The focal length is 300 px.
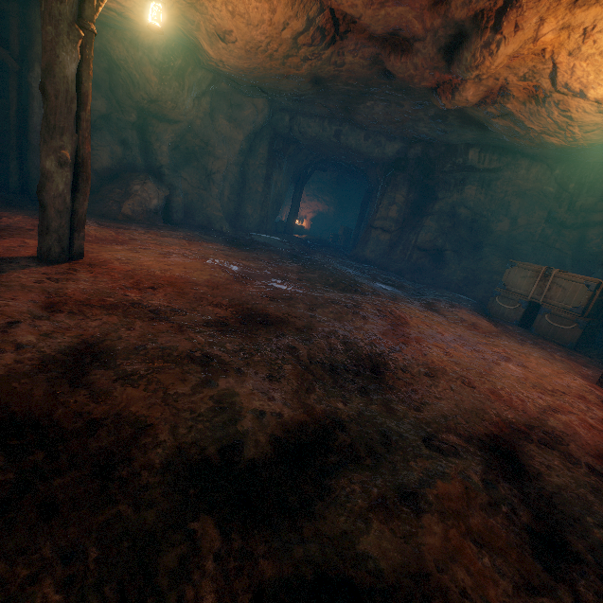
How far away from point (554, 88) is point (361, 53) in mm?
3814

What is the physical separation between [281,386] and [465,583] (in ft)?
5.36

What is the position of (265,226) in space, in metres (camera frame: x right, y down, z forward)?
(-1.74, -3.61, 14.62)

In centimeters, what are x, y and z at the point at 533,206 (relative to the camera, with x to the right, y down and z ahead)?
(864, -353, 1129)

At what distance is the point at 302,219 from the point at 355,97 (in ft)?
46.3

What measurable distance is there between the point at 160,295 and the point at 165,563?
3.24 metres

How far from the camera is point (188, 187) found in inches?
452

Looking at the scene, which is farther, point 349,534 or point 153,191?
point 153,191

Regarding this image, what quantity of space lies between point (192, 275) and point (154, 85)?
7105 mm

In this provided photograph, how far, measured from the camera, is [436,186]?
12.5m

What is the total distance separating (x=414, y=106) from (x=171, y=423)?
10.4m

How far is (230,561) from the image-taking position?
1.30 meters

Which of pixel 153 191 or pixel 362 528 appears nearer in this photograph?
pixel 362 528

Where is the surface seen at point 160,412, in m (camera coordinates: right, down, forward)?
(-0.92, 0.72, 1.97)

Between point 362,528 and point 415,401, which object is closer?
point 362,528

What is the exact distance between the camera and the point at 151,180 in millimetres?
9463

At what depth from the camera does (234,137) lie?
39.4 feet

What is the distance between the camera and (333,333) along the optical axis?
4.11m

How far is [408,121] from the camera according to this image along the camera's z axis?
33.4ft

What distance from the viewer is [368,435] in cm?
231

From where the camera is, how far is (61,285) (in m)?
3.48

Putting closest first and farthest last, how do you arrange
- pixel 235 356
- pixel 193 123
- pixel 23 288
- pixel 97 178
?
pixel 235 356 < pixel 23 288 < pixel 97 178 < pixel 193 123

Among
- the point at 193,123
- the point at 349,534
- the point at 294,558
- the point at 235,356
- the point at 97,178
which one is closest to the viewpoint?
the point at 294,558
